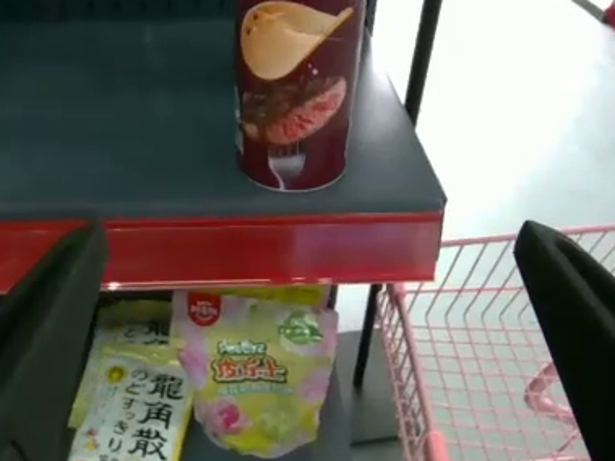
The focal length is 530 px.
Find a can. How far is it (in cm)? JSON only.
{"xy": [299, 0], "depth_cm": 22.8}
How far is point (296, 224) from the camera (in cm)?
28.8
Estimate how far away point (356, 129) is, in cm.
34.1
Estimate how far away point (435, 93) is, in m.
2.306
